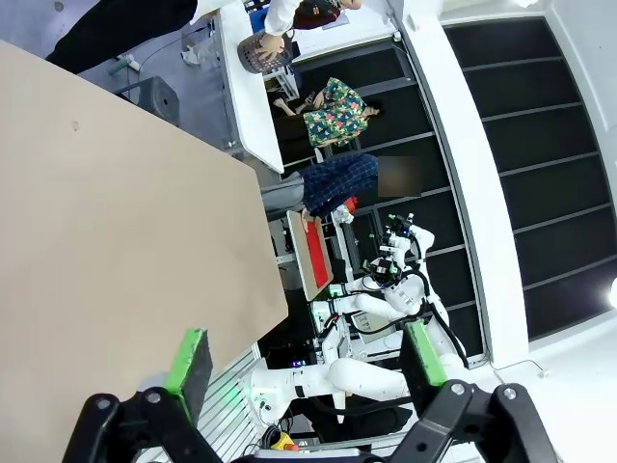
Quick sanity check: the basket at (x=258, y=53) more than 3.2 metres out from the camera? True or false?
False.
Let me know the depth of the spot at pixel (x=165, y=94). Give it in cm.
Around 165 centimetres.
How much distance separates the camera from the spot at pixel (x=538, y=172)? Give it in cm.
Around 403 centimetres.
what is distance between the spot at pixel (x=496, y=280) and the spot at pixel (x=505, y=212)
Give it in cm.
Around 92 centimetres.
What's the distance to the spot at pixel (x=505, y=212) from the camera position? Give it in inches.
Around 164 inches.
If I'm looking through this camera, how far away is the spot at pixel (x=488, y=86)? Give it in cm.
Around 413 centimetres.
